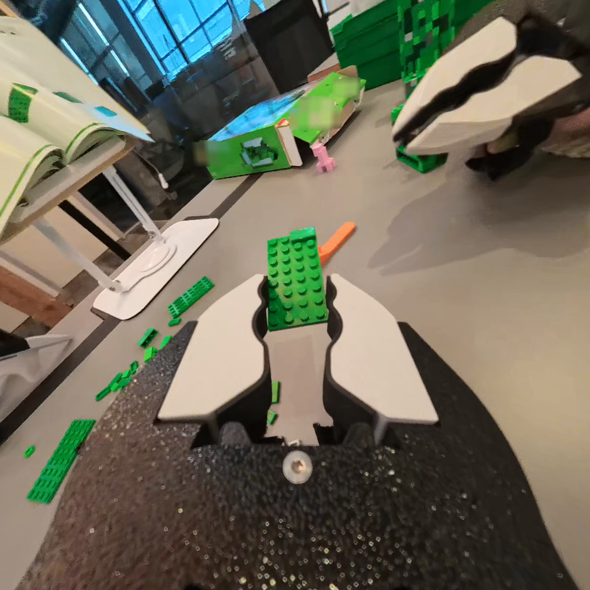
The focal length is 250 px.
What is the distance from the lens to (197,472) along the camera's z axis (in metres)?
0.049

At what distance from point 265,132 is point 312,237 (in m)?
0.393

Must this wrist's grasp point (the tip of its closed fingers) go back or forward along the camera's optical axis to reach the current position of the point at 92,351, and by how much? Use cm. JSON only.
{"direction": "forward", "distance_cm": 19.5}

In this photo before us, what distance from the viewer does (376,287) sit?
0.711 feet

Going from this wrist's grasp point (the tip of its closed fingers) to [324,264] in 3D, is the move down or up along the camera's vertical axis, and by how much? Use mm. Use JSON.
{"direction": "up", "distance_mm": 24}

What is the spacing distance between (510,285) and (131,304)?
443mm

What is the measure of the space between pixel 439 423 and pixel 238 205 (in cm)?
46.8

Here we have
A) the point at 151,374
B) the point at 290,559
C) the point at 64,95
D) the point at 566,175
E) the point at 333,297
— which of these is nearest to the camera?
the point at 290,559

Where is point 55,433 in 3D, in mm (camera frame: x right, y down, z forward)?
(-254, 146, 262)

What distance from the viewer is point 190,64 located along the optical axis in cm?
367.4

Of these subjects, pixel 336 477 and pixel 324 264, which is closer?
pixel 336 477

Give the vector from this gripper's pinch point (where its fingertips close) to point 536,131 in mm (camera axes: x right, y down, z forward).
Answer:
(161, -101, 22)

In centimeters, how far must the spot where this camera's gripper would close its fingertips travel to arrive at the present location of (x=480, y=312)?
12.9

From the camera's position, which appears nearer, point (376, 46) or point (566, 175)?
point (566, 175)

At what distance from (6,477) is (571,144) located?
1.989 feet

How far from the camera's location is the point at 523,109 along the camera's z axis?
0.144m

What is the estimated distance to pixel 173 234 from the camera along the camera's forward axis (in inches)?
19.28

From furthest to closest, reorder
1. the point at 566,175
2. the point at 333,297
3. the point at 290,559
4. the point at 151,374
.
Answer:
the point at 566,175, the point at 333,297, the point at 151,374, the point at 290,559

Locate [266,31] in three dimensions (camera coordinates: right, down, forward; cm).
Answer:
(-14.2, -133.3, 125.2)

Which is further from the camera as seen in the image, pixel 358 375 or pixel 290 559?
pixel 358 375

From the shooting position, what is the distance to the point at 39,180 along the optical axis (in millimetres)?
276

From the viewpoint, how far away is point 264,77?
3356 mm

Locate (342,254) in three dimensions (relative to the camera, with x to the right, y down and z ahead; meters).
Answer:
(0.050, -0.042, 0.261)

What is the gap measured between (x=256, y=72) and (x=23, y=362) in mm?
4358

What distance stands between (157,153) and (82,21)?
107.60 inches

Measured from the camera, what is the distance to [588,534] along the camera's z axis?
0.098 meters

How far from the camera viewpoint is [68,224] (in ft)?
9.698
